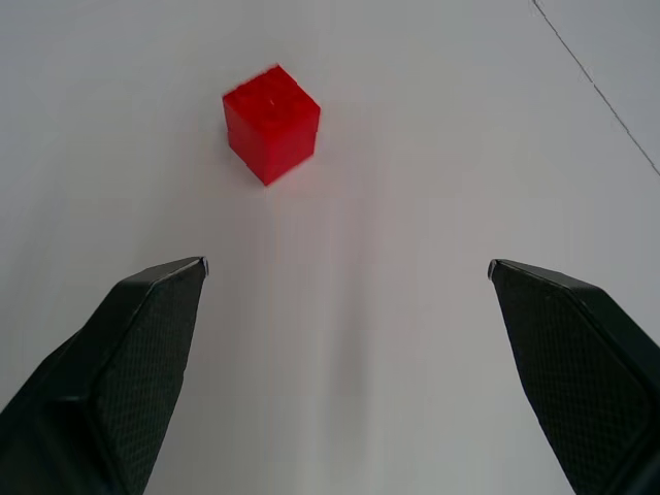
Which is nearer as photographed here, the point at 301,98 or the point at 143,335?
the point at 143,335

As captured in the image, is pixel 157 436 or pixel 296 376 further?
pixel 296 376

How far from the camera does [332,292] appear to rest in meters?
0.212

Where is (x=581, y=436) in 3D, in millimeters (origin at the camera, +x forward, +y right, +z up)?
(67, 43, -32)

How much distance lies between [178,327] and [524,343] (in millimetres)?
72

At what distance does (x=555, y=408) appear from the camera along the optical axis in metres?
0.073

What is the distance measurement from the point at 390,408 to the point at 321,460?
0.039 meters

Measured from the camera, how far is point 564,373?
0.232 ft

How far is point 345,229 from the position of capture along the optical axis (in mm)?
227

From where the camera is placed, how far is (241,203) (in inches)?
8.80

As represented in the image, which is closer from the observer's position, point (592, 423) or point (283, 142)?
point (592, 423)

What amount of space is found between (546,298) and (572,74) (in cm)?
33.0

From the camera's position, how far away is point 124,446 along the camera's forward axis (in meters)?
0.061

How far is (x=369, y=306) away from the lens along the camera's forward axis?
0.210 metres

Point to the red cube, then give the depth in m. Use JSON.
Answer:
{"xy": [270, 122], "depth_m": 0.190}

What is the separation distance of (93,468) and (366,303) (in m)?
0.163

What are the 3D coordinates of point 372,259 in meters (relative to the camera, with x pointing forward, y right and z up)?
(0.222, 0.026, -0.007)

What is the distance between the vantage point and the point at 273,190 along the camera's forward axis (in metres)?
0.229
